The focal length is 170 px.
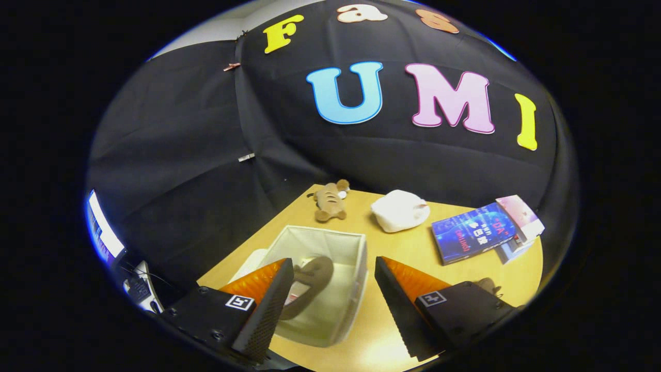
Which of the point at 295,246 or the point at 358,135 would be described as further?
the point at 358,135

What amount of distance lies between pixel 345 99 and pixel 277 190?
0.764 meters

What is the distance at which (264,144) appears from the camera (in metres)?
0.924

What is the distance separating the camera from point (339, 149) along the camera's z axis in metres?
0.779

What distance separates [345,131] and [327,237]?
55.5 cm

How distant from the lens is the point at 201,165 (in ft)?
2.222

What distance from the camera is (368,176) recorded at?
798mm

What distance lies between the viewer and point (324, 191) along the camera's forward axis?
733 mm

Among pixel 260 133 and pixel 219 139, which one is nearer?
pixel 219 139

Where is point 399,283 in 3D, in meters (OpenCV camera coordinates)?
(0.044, 0.071, 0.093)

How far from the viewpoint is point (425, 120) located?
53.5 centimetres

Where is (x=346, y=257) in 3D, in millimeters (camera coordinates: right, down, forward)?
(26, 179, 384)

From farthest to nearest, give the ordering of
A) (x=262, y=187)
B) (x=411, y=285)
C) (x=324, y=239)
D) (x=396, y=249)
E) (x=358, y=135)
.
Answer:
1. (x=262, y=187)
2. (x=358, y=135)
3. (x=396, y=249)
4. (x=324, y=239)
5. (x=411, y=285)

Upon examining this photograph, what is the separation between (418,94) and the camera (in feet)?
1.577

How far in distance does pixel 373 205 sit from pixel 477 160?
1.694ft

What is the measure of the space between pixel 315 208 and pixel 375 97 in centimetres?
59.2

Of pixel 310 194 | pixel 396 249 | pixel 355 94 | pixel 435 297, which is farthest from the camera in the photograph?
pixel 310 194

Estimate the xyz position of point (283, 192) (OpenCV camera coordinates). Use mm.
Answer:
(-345, -1, 1093)

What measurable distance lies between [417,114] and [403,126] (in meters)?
0.084

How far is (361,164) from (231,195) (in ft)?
2.446

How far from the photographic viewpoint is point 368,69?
0.489m

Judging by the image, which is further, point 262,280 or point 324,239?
point 324,239

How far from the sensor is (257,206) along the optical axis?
1.003 meters
